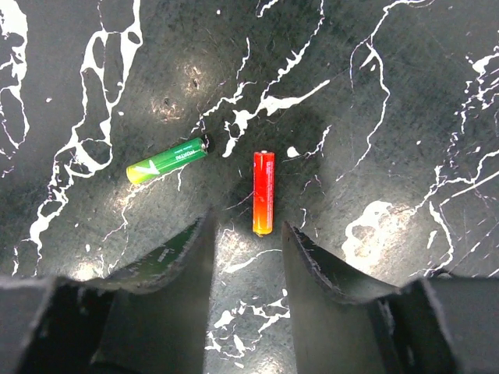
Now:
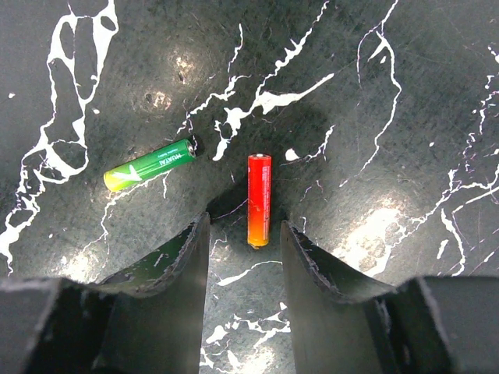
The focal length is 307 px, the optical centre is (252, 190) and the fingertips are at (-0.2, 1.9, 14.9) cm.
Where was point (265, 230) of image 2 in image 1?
[269, 219]
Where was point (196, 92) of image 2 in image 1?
[209, 96]
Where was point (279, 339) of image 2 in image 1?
[282, 324]
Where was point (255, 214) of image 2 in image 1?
[260, 205]
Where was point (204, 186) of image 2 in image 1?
[214, 180]
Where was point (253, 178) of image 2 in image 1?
[258, 172]
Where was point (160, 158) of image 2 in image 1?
[176, 154]
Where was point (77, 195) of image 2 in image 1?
[101, 188]
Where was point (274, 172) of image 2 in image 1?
[277, 168]
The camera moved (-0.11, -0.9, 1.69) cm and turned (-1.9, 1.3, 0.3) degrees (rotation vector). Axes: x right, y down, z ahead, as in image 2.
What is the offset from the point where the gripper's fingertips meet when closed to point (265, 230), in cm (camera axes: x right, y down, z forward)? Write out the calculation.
Same point in image 1: (269, 219)
Lens distortion: small
Without the rotation = (269, 219) rotated by (1.9, -1.3, -0.3) degrees = (262, 209)
Shift in y = 209 − 230 = -21 px
Pixels from centre = 209 − 190 = 19 px
Depth = (focal length × move down − pixels from centre × move ahead) ÷ shift = (307 × (-0.9) − 19 × 1.69) ÷ (-21) = (-276.3 − 32.11) ÷ (-21) = -308.41 ÷ (-21) = 14.7 cm
Right of the camera = (x − centre x) × depth ÷ focal length = (265 − 252) × 14.7 ÷ 307 = 0.6 cm
Down from the camera = (y − centre y) × depth ÷ focal length = (230 − 190) × 14.7 ÷ 307 = 1.9 cm
Offset = (right, down, depth) − fingertips = (0.6, 1.9, 14.7) − (-0.2, 1.9, 14.9) = (0.8, 0.0, -0.2) cm
Between the fingers? yes
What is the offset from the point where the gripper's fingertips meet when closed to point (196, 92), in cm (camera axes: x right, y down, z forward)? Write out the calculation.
Same point in image 1: (209, 96)
Lens distortion: small
Without the rotation = (209, 96) rotated by (1.9, -1.3, -0.3) degrees = (201, 85)
Shift in y = 85 − 92 = -7 px, too small to triangulate
Depth by eye ≈ 13.5 cm
Right of the camera = (x − centre x) × depth ÷ focal length = (196 − 252) × 13.5 ÷ 307 = -2.5 cm
Down from the camera = (y − centre y) × depth ÷ focal length = (92 − 190) × 13.5 ÷ 307 = -4.3 cm
Offset = (right, down, depth) − fingertips = (-2.5, -4.3, 13.5) − (-0.2, 1.9, 14.9) = (-2.3, -6.2, -1.4) cm
Between the fingers? no
